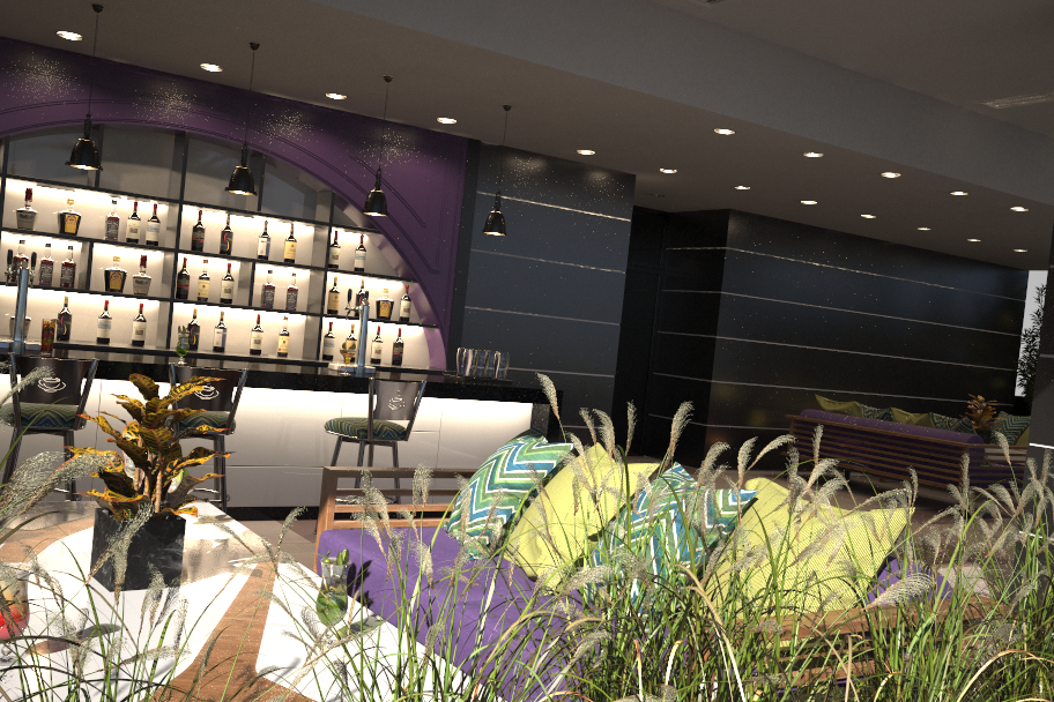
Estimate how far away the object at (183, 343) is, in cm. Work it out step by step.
Opposite edges: (185, 326), (179, 365)
Physical span ~ 22.3 cm
Span in pixels = sqrt((185 - 179)**2 + (365 - 326)**2) = 39 px
Focal length ~ 1020 px
Distance from the camera = focal length * physical span / span in pixels = 1020 * 22.3 / 39 = 583.2 cm
